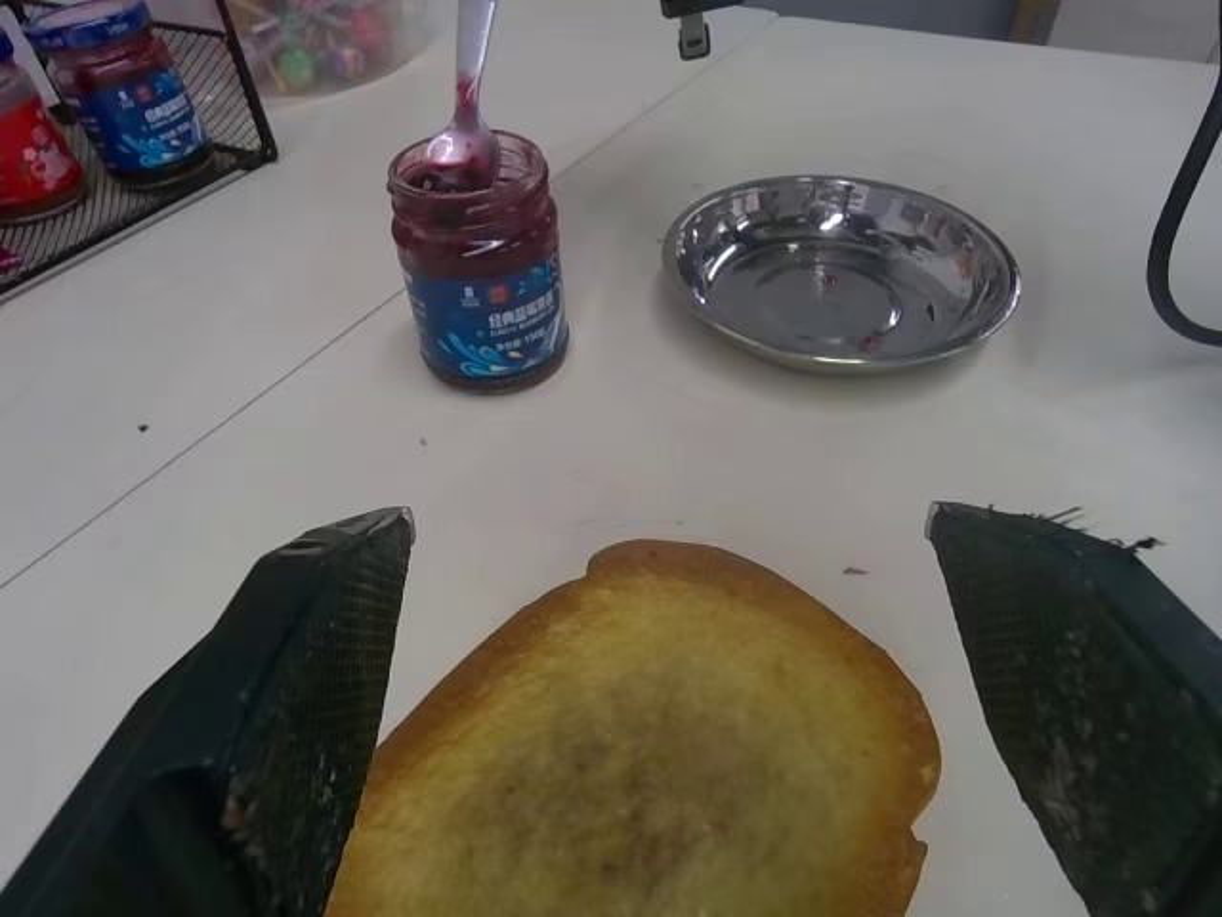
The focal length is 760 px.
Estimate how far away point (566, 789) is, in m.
0.165
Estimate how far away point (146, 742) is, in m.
0.058
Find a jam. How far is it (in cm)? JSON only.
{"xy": [478, 249], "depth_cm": 24.4}
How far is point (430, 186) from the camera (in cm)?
24.7
